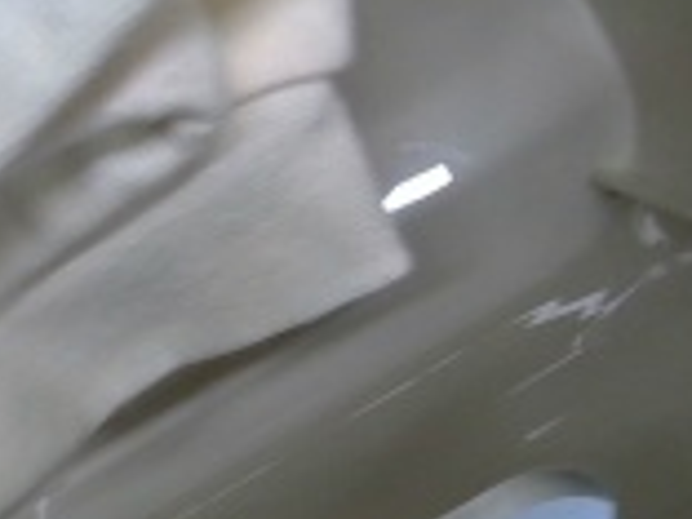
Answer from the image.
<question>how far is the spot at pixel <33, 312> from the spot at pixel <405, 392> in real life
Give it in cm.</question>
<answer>7.5 cm</answer>
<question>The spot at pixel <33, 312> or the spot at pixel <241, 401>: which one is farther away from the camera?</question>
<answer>the spot at pixel <241, 401></answer>
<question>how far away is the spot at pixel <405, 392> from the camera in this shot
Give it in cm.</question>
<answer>18.3 cm</answer>
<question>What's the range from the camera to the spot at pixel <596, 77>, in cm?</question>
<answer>17.5 cm</answer>
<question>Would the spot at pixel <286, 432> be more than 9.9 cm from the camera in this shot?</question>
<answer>yes</answer>
